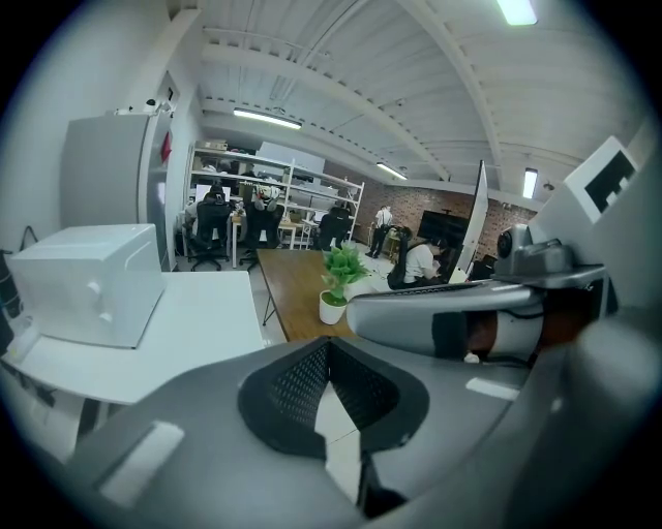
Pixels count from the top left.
the plant at (x=338, y=277) z distance from camera - 0.51 m.
camera range to pixel (x=452, y=201) - 3.45 m.
more distant of pixel (x=408, y=152) / pixel (x=212, y=278) - Pixel (x=408, y=152).
estimated depth of pixel (x=263, y=301) - 1.67 m.
less depth (pixel (x=284, y=302) vs pixel (x=428, y=177)) - Pixel (x=284, y=302).
d(pixel (x=428, y=177), the plant at (x=338, y=277)) - 5.22 m.
